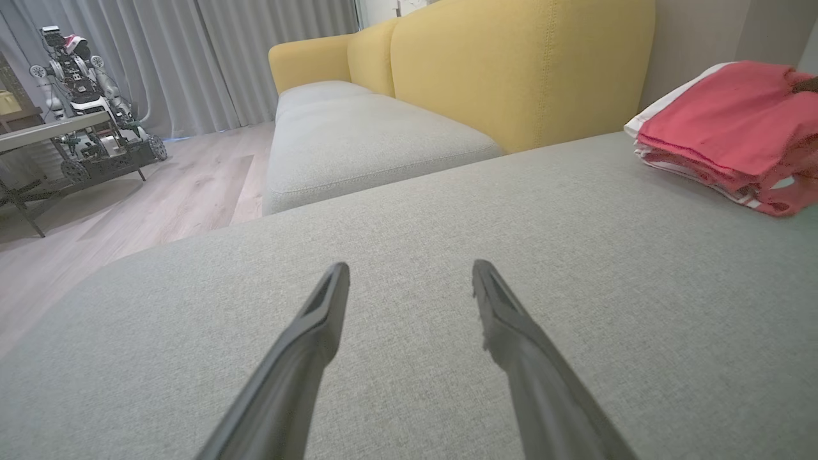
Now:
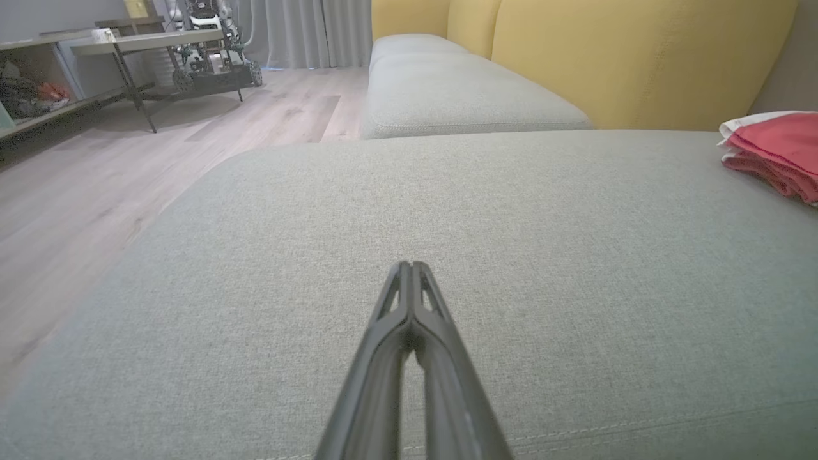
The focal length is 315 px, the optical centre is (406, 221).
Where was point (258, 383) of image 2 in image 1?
out of view
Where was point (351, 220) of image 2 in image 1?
[201, 370]
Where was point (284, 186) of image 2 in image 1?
[125, 324]
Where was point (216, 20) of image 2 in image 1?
[102, 102]
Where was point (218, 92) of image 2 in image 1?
[116, 176]
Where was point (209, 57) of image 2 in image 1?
[102, 141]
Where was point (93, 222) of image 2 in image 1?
out of view
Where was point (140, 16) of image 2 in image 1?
[11, 112]
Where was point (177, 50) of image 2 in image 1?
[62, 140]
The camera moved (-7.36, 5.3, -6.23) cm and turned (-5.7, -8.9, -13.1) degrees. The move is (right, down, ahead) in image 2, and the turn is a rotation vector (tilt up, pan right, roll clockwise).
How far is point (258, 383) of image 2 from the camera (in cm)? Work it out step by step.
Same point in image 1: out of view, so can't triangulate
Depth by eye ~ 19.8 cm
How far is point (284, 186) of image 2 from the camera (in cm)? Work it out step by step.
Same point in image 1: (125, 324)
Lens distortion: too large to triangulate
Depth by eye ~ 38.5 cm
